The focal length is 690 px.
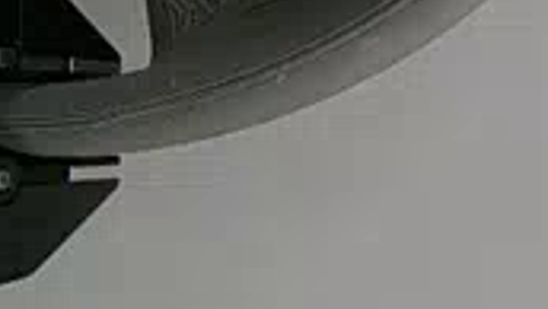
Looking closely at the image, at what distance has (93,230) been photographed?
0.859 feet

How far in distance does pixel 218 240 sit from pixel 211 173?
24 millimetres

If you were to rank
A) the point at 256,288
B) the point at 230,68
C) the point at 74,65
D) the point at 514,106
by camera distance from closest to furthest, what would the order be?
the point at 230,68 → the point at 74,65 → the point at 514,106 → the point at 256,288

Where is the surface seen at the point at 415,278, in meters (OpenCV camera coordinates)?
(0.049, 0.043, 0.236)

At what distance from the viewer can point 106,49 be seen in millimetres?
154

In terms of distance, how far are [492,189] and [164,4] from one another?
0.129 m

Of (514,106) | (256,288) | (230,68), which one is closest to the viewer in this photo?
(230,68)

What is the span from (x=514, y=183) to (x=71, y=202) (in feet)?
0.466

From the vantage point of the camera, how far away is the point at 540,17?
0.211 meters

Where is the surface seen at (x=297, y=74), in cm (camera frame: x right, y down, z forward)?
(0.4, -1.4, 12.0)

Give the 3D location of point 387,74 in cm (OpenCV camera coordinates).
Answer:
(3.8, -2.7, 22.7)

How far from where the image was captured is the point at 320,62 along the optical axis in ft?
0.389

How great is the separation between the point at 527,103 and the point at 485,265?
57mm

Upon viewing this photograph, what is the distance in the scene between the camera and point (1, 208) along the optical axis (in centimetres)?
12.9

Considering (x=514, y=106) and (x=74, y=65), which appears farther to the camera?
(x=514, y=106)

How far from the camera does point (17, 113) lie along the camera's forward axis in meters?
0.133

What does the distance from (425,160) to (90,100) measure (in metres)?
0.129

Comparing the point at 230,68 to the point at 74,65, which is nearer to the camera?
the point at 230,68

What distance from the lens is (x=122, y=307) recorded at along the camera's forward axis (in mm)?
264

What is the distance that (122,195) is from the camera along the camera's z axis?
0.257 meters

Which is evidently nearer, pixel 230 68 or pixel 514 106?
pixel 230 68

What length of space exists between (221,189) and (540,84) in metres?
0.115

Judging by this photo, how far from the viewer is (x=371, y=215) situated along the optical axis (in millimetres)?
236
